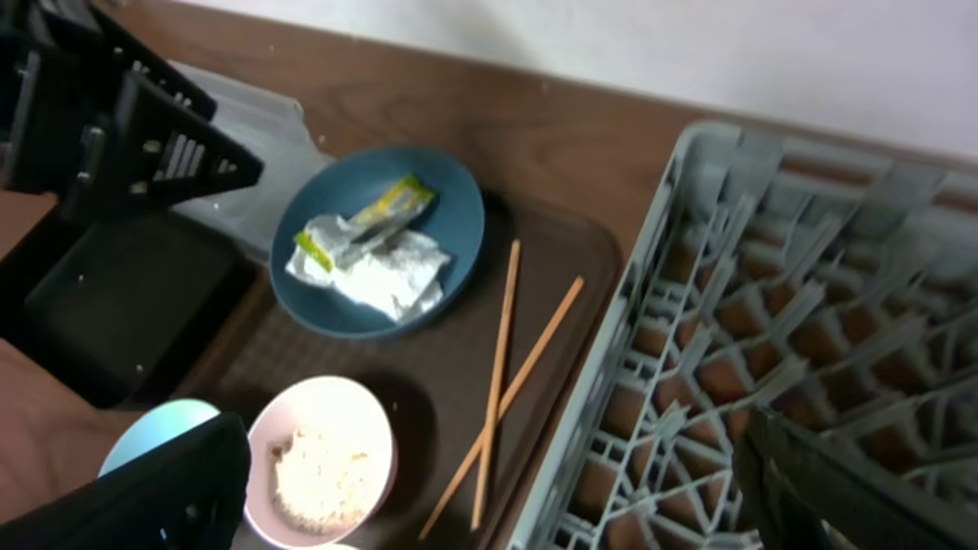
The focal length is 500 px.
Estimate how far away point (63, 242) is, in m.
0.569
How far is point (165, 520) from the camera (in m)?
0.076
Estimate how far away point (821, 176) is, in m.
0.360
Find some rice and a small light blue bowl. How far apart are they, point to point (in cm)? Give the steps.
Rice: pixel (321, 475), depth: about 38.4 cm
Small light blue bowl: pixel (355, 181), depth: about 50.0 cm
Gap across the image: about 25.0 cm
Depth gap = 50.0 - 38.4 = 11.6 cm
Total distance = sqrt(gap across the image^2 + depth gap^2) = sqrt(25.0^2 + 11.6^2) = 27.6 cm
